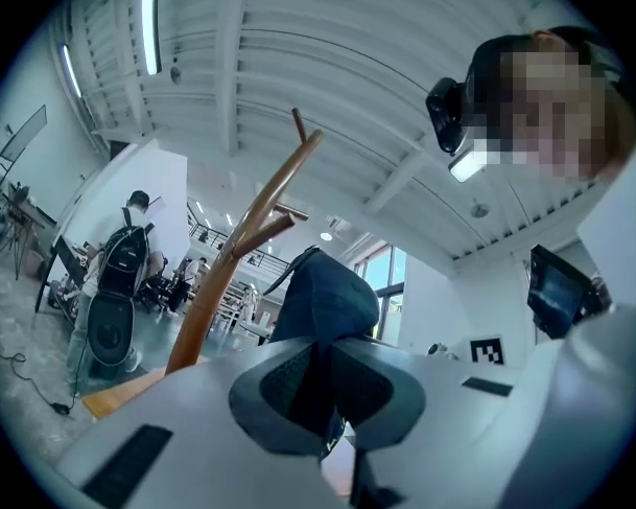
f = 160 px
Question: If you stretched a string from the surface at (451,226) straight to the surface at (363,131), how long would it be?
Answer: 170.3 cm

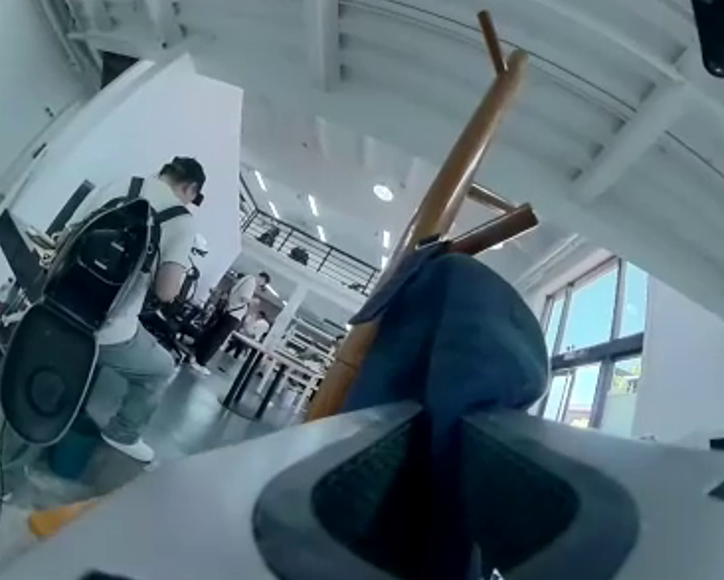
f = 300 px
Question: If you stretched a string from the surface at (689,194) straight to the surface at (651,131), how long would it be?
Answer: 70.6 cm

